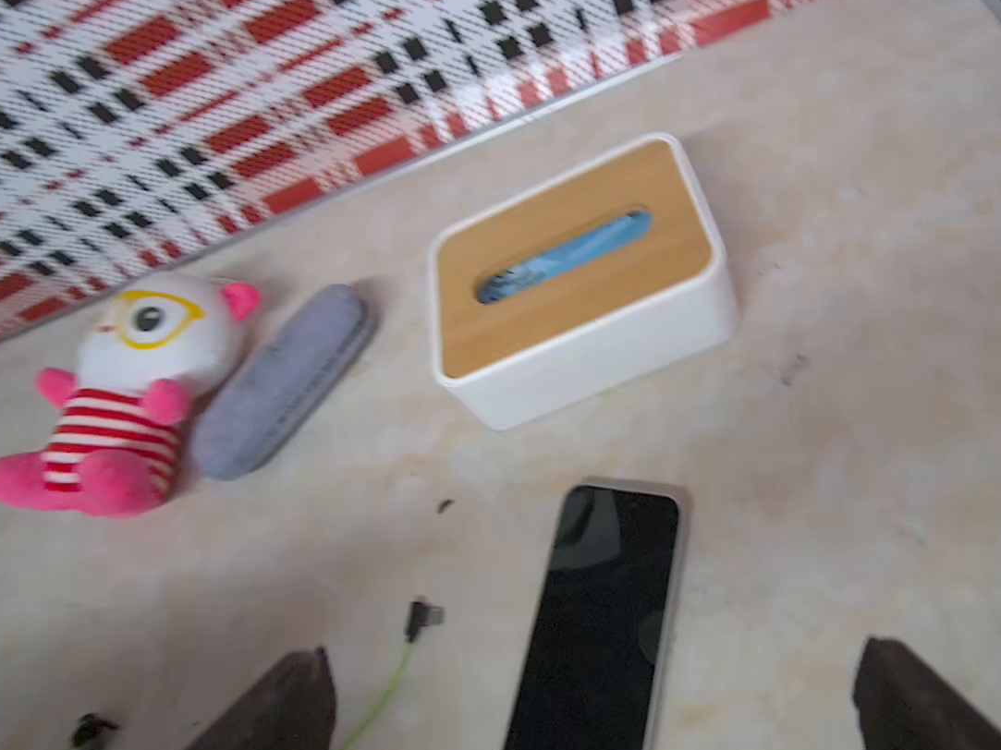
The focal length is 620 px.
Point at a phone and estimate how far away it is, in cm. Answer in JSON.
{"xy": [583, 709], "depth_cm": 29.8}
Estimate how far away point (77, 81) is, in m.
0.549
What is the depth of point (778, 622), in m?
0.295
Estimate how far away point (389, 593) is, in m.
0.375
